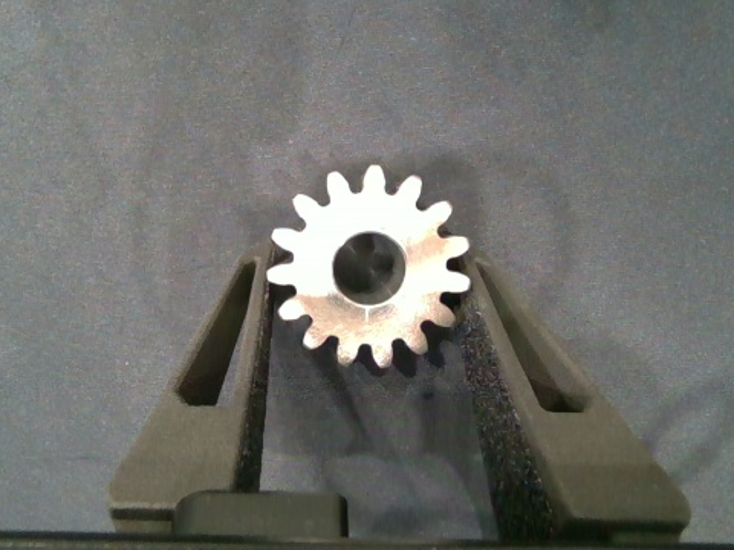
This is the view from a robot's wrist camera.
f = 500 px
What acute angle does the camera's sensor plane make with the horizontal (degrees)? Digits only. 8
